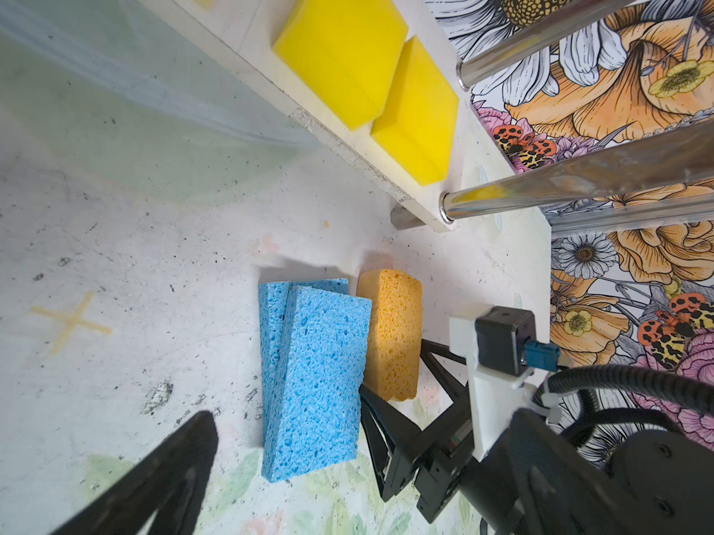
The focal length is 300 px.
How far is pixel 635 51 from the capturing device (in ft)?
1.305

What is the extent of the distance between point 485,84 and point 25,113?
56.1 centimetres

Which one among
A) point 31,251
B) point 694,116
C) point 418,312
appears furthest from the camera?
point 694,116

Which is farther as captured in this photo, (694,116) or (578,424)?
(694,116)

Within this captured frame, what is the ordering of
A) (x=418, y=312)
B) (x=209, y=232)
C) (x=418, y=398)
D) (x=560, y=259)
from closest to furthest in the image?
(x=209, y=232), (x=418, y=312), (x=418, y=398), (x=560, y=259)

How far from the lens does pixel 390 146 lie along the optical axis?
23.4 cm

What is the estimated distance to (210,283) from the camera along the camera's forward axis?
8.21 inches

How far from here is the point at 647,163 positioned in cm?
18.8

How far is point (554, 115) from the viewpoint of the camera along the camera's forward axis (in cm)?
52.0

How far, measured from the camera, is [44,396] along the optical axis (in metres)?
0.155

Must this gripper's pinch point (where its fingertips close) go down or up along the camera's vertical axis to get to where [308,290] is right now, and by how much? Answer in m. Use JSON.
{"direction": "up", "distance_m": 0.033}

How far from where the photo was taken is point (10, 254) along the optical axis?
149 mm

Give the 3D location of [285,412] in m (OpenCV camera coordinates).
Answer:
(-0.048, 0.091, 0.208)

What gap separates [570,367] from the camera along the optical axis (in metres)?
0.163

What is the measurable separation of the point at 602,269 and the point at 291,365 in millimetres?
818

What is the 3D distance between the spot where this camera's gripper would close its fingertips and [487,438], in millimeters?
145

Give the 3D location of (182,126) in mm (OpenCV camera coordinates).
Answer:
(-116, -88, 202)

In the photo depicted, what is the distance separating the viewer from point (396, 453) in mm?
201

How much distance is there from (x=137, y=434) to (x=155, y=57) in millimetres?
217

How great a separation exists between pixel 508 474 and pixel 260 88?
27.8cm

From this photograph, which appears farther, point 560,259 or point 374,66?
point 560,259

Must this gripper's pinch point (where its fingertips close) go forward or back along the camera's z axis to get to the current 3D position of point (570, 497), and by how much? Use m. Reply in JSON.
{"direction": "back", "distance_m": 0.024}

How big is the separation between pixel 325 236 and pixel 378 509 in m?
0.252

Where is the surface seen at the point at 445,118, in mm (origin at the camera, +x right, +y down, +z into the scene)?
(76, -121, 254)

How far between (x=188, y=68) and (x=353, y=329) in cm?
21.4

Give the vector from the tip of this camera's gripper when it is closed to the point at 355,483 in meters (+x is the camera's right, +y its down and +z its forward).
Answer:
(-0.002, 0.138, 0.187)

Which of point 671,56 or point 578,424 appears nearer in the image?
point 578,424
